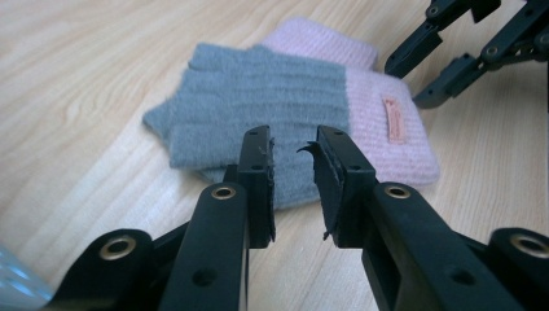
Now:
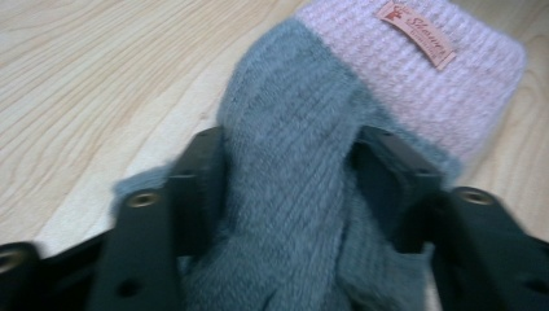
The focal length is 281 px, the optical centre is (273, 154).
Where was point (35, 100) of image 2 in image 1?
[98, 64]
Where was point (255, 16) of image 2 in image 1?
[240, 18]
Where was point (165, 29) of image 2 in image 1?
[179, 24]
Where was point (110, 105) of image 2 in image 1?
[150, 67]
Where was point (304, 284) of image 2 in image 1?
[283, 143]
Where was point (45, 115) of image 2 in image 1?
[107, 73]
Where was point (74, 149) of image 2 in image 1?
[131, 91]
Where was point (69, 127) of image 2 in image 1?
[125, 79]
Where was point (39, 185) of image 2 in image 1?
[113, 110]
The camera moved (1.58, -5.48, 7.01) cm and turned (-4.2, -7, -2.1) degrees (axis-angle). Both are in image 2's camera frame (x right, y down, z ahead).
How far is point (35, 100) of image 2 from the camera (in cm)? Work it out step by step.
In image 1: (98, 64)
Lens distortion: small
Without the rotation = (98, 64) rotated by (4.2, 7, 2.1) degrees = (142, 42)
Parallax in x = 142 - 35 = 107 px
Pixels from centre = 142 - 273 = -131 px
Depth = (focal length * move right - pixels from centre * move ahead) / parallax = (281 * 1.58 - (-131) * 7.01) / 107 = (443.98 - (-918.31)) / 107 = 1362.29 / 107 = 12.7 cm
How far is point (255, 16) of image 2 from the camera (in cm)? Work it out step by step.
In image 1: (240, 18)
Lens distortion: small
Without the rotation = (240, 18) rotated by (4.2, 7, 2.1) degrees = (279, -8)
Parallax in x = 279 - 255 = 24 px
Pixels from centre = 279 - 273 = 6 px
Depth = (focal length * move right - pixels from centre * move ahead) / parallax = (281 * 1.58 - 6 * 7.01) / 24 = (443.98 - 42.06) / 24 = 401.92 / 24 = 16.7 cm
